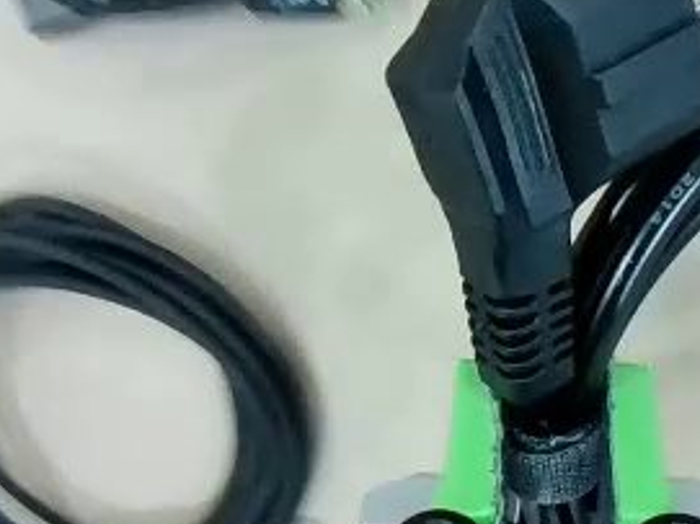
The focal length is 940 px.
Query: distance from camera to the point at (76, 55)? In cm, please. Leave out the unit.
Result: 23.5
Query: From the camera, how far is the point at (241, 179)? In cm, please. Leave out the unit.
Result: 23.9
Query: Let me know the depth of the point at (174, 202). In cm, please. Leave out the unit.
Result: 24.5
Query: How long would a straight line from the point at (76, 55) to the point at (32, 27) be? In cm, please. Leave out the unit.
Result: 1.4
